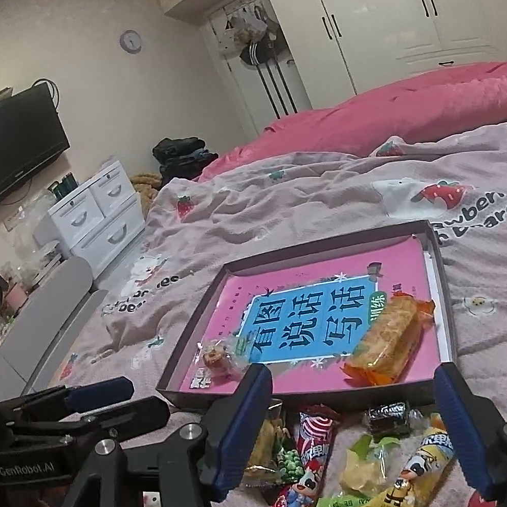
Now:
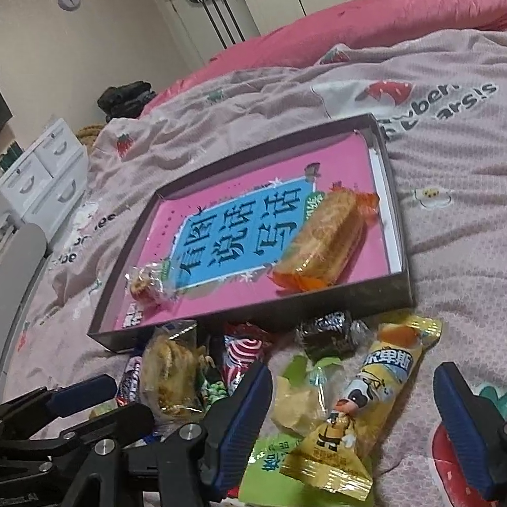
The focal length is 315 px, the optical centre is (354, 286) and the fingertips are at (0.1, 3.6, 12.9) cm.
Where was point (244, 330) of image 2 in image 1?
[318, 410]
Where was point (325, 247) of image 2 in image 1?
[391, 348]
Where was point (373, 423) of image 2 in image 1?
[425, 489]
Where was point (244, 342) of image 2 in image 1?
[317, 419]
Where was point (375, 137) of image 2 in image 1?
[430, 242]
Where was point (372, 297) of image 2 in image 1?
[428, 392]
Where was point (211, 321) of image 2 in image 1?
[287, 399]
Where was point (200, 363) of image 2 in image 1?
[277, 433]
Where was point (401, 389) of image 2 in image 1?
[447, 464]
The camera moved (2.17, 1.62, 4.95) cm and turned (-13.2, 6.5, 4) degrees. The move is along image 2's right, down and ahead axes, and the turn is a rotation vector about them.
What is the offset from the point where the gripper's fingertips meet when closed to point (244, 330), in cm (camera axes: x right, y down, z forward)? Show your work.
Same point in image 1: (318, 410)
Lens distortion: too large to triangulate
Estimated depth ≈ 20.0 cm
Right of the camera ≈ -7.3 cm
Down from the camera ≈ 2.9 cm
Offset = (right, down, depth) - fingertips = (-7.3, 2.9, 20.0) - (0.1, 3.6, 12.9) = (-7.4, -0.7, 7.1) cm
Between the fingers? no
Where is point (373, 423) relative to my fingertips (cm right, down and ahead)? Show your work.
Same point in image 1: (425, 489)
Lens distortion: too large to triangulate
Estimated depth ≈ 13.4 cm
Right of the camera ≈ 0.9 cm
Down from the camera ≈ 6.3 cm
Offset = (right, down, depth) - fingertips = (0.9, 6.3, 13.4) - (0.1, 3.6, 12.9) = (0.8, 2.7, 0.5) cm
Between the fingers? no
